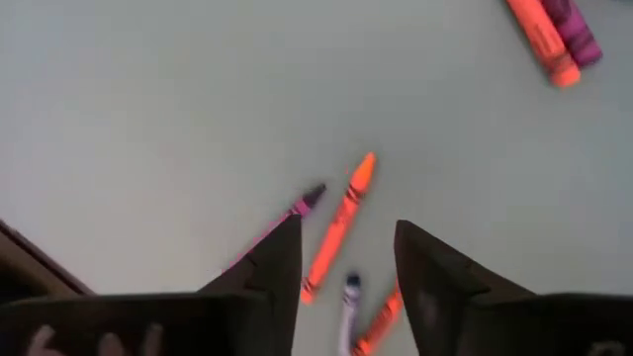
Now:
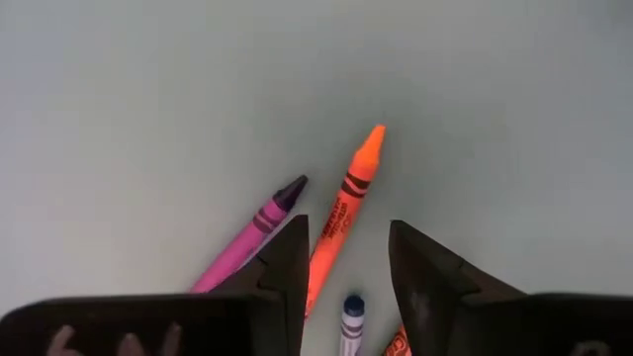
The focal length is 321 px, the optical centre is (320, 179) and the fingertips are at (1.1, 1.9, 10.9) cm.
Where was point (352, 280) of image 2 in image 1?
[353, 261]
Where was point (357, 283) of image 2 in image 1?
[356, 263]
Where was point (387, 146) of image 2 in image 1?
[377, 168]
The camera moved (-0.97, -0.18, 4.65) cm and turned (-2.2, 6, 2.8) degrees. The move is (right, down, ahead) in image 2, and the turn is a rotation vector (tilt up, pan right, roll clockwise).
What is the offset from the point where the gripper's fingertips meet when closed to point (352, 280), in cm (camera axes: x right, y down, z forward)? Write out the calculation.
Same point in image 1: (353, 261)
Lens distortion: small
Corrected for the turn = (353, 261) rotated by (2.2, -6, -2.8) degrees = (323, 247)
Shift in y = 247 - 280 = -33 px
Pixels from centre = 247 - 179 = 68 px
Depth = (focal length * move down - pixels from centre * move ahead) / shift = (321 * (-0.18) - 68 * 4.65) / (-33) = (-57.78 - 316.2) / (-33) = -373.98 / (-33) = 11.3 cm
Right of the camera = (x - centre x) * depth / focal length = (352 - 320) * 11.3 / 321 = 1.1 cm
Down from the camera = (y - centre y) * depth / focal length = (280 - 179) * 11.3 / 321 = 3.6 cm
Offset = (right, down, depth) - fingertips = (1.1, 3.6, 11.3) - (1.1, 1.9, 10.9) = (0.0, 1.7, 0.4) cm
Between the fingers? maybe
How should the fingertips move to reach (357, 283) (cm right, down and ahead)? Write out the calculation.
Same point in image 1: (356, 263)
Lens distortion: small
Corrected for the turn = (356, 263) rotated by (2.2, -6, -2.8) degrees = (326, 248)
Shift in y = 248 - 283 = -35 px
Pixels from centre = 248 - 179 = 69 px
Depth = (focal length * move down - pixels from centre * move ahead) / shift = (321 * (-0.18) - 69 * 4.65) / (-35) = (-57.78 - 320.85) / (-35) = -378.63 / (-35) = 10.8 cm
Right of the camera = (x - centre x) * depth / focal length = (357 - 320) * 10.8 / 321 = 1.2 cm
Down from the camera = (y - centre y) * depth / focal length = (283 - 179) * 10.8 / 321 = 3.5 cm
Offset = (right, down, depth) - fingertips = (1.2, 3.5, 10.8) - (1.1, 1.9, 10.9) = (0.1, 1.6, -0.1) cm
Between the fingers? maybe
